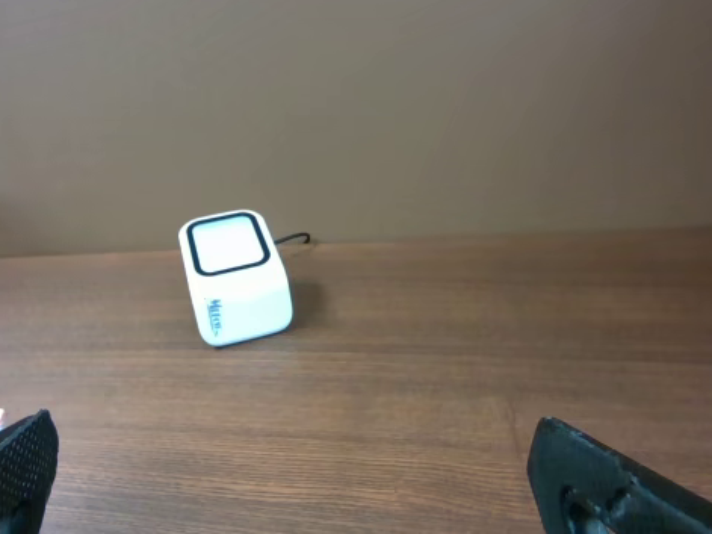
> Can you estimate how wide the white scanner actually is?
88 mm
